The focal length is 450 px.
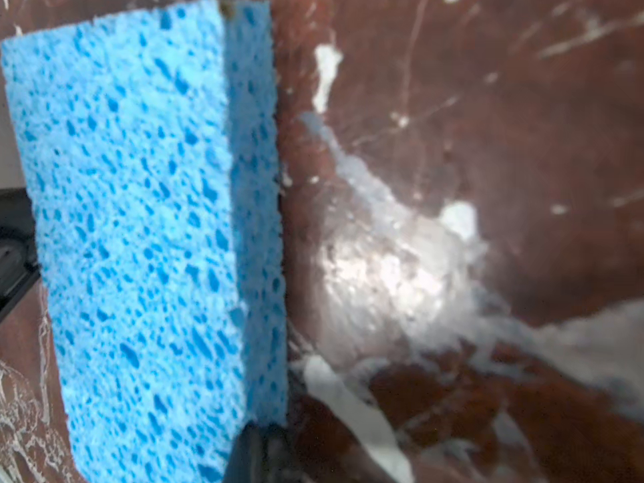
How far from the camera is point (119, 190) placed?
0.296ft

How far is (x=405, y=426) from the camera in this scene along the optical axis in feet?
0.278

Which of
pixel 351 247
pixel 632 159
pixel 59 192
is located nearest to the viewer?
pixel 632 159

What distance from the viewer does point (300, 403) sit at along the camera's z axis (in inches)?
3.85

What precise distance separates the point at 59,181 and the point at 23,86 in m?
0.024

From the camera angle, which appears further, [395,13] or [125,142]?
[125,142]

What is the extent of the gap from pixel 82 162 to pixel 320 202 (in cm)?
5.6

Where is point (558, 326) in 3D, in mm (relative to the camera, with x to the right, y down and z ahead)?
(30, 10, 66)

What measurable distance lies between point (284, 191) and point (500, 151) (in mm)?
37

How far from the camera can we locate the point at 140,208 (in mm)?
88

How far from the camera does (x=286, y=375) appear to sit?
9.6 cm

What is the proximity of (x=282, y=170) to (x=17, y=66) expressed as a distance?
0.243ft

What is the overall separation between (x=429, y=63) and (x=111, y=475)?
0.436ft

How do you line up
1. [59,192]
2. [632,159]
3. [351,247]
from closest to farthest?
[632,159] → [351,247] → [59,192]

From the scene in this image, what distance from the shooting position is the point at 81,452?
0.455ft

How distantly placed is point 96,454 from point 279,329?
84 mm

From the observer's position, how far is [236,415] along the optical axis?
91 mm

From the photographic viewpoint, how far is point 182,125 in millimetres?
75

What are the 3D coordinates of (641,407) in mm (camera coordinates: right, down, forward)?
(38, 18, 64)

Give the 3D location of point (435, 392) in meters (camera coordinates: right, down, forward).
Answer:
(0.017, 0.022, 0.079)

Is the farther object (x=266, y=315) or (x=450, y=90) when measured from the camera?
(x=266, y=315)

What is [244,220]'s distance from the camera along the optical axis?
7.8 cm

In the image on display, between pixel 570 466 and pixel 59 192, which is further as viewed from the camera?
pixel 59 192
